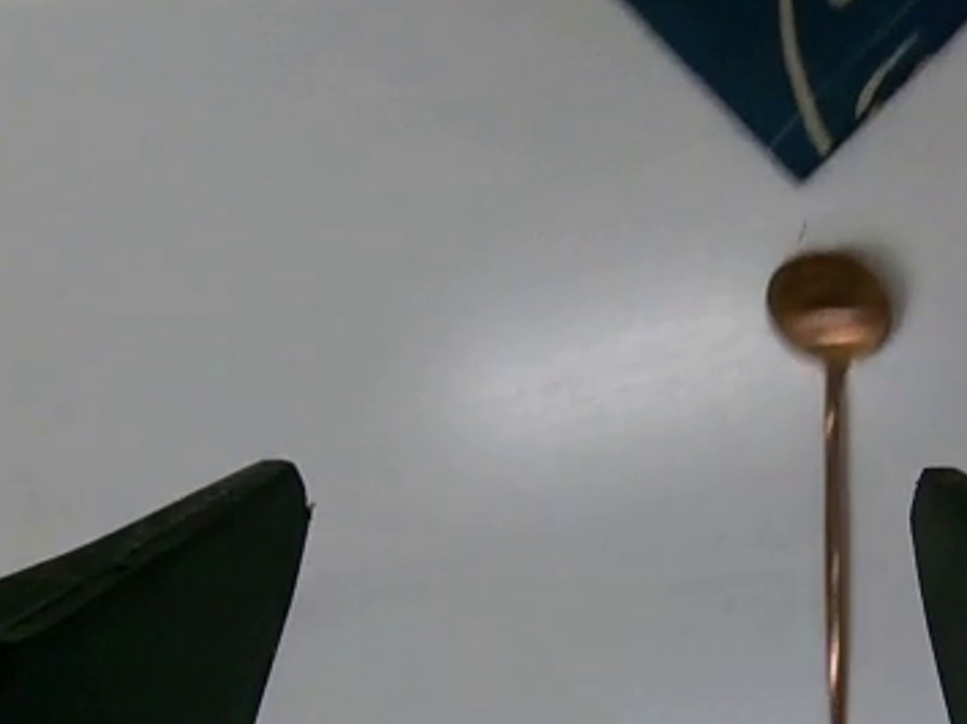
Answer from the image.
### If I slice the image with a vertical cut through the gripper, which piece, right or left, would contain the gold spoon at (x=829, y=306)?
right

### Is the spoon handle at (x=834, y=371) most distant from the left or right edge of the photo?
left

